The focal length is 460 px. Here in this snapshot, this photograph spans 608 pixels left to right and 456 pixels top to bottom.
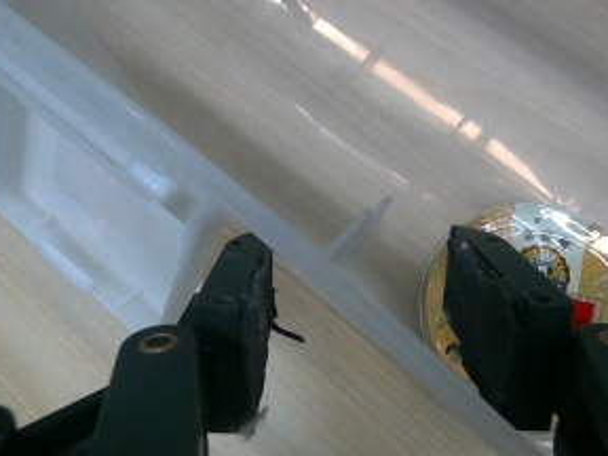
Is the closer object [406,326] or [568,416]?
[568,416]

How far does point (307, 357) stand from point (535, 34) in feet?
0.540

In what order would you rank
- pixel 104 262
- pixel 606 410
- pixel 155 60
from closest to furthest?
pixel 606 410
pixel 104 262
pixel 155 60

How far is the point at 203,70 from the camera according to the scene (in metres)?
0.202

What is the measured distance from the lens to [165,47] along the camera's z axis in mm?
206

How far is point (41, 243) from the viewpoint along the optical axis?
0.187 meters

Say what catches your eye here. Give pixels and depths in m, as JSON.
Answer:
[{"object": "round gold tin", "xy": [549, 260], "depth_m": 0.144}]

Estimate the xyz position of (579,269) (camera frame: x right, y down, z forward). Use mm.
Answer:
(88, 13, 142)

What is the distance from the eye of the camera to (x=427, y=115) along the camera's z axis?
0.188 meters

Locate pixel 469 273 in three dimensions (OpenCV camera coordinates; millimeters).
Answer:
(33, 9, 89)

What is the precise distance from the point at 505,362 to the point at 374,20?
16.9cm

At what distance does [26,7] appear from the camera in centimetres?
21.8

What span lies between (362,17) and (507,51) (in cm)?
6.4

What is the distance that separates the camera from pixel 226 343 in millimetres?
73

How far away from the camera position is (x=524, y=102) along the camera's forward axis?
0.609 feet

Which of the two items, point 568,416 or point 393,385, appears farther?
point 393,385

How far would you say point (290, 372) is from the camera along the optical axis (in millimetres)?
169
